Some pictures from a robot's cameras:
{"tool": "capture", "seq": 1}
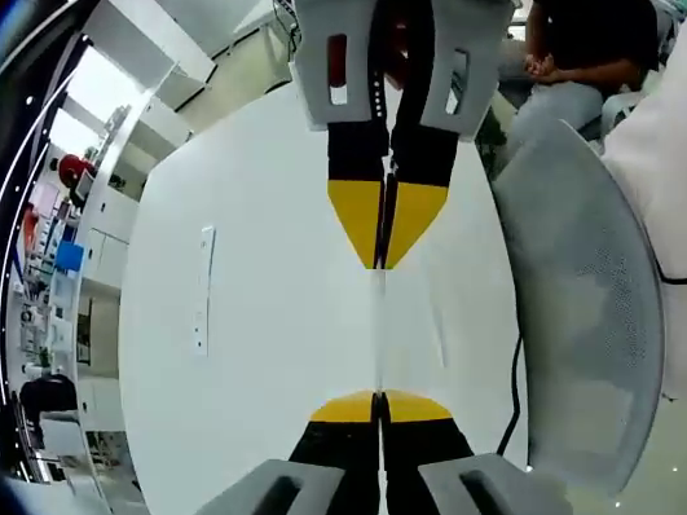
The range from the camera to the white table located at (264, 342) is forty-five centimetres.
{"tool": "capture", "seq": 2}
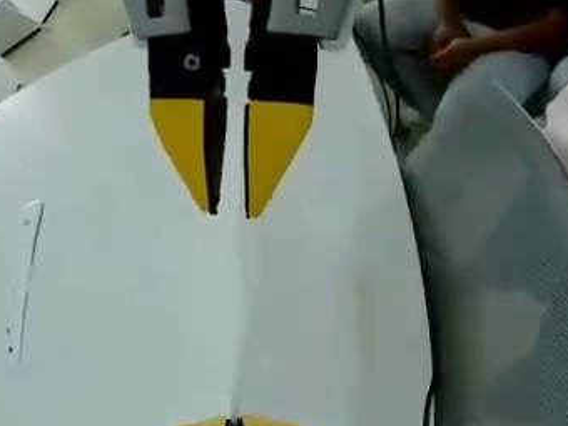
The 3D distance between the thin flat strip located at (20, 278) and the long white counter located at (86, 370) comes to twenty-three centimetres.
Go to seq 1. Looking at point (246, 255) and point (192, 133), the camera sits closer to point (246, 255).
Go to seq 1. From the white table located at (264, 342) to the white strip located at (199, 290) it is twenty-three centimetres.
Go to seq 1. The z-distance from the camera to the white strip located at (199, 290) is fifty-six centimetres.
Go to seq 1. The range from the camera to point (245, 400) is forty-three centimetres.
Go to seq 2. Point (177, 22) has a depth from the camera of ten centimetres.
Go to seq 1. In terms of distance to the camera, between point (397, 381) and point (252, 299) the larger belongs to point (252, 299).
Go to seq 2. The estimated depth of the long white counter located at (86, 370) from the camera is thirty-eight centimetres.
